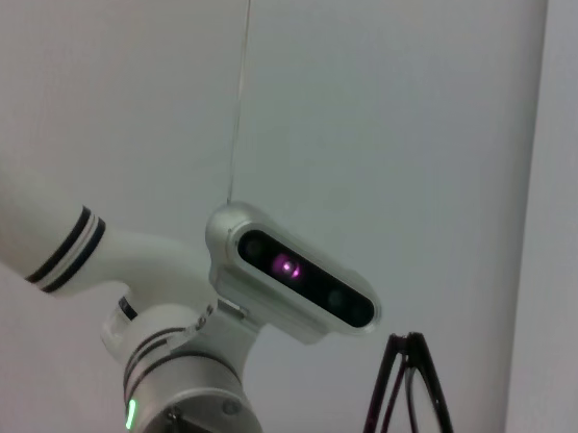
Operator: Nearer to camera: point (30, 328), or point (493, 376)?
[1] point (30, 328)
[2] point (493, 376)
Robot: [1]
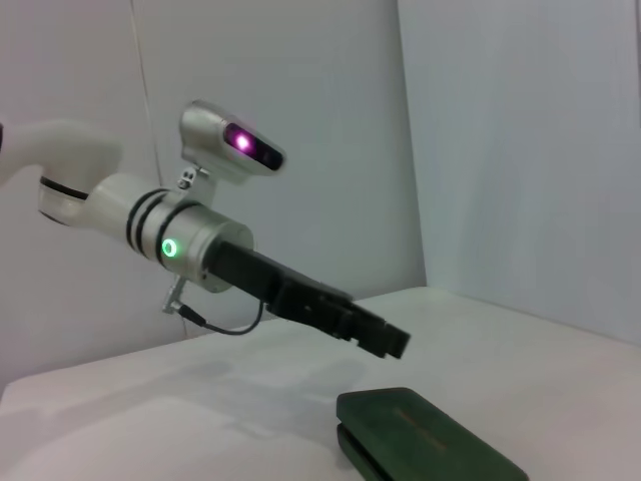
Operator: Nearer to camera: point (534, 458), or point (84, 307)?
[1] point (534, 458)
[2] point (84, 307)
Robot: [1]
